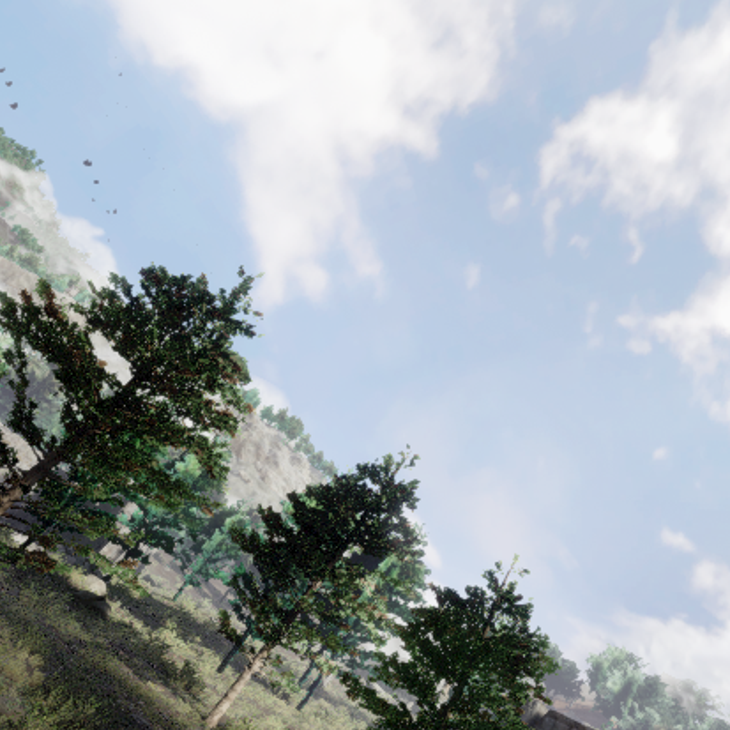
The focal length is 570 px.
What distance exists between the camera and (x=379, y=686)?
50.2m

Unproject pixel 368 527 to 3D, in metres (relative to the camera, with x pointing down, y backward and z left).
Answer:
(6.44, -21.34, -0.21)

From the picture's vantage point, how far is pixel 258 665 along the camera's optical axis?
61.7 ft

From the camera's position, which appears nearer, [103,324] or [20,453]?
[103,324]

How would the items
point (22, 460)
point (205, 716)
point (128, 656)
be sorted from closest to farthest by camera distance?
point (205, 716)
point (128, 656)
point (22, 460)

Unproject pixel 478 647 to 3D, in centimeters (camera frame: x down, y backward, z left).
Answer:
(567, -1054, -227)

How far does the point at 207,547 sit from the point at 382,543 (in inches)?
1032

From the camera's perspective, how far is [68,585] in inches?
1017

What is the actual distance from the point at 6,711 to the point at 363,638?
72.4 ft

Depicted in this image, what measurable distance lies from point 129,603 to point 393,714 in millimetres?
24328

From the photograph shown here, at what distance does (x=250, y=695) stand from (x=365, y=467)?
483 inches

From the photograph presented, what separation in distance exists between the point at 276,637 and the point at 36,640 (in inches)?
267

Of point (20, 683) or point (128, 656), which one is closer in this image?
point (20, 683)

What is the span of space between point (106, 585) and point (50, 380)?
1911 inches

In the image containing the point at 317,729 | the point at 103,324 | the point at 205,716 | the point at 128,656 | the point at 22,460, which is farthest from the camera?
the point at 22,460

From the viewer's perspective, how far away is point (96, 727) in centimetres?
1200

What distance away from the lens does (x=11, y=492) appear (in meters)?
13.0

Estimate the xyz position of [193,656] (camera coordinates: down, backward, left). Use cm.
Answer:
(1431, -2662, 822)

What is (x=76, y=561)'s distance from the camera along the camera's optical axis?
1312 inches

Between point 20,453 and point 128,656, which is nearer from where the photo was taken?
point 128,656

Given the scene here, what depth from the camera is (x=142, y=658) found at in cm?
2103

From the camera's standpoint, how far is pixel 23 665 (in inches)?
531

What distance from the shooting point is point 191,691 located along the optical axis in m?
20.2
